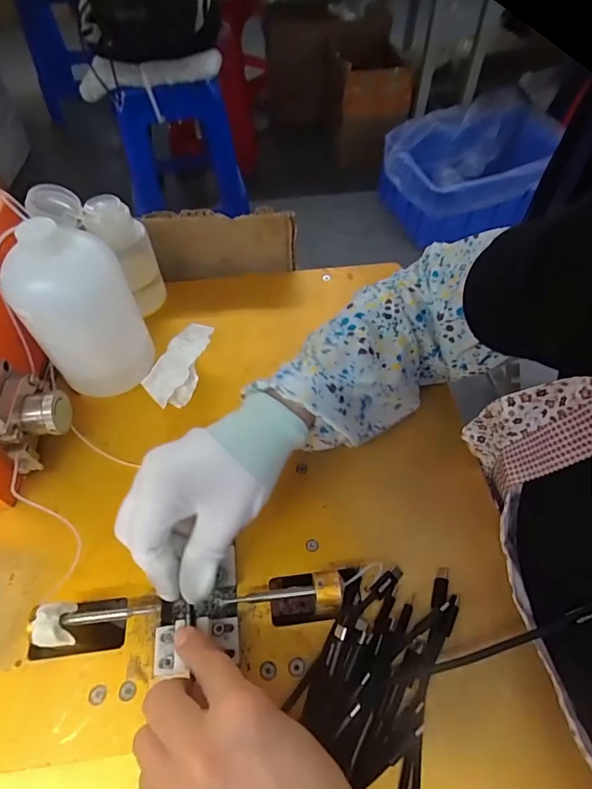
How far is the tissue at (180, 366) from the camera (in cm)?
39.6
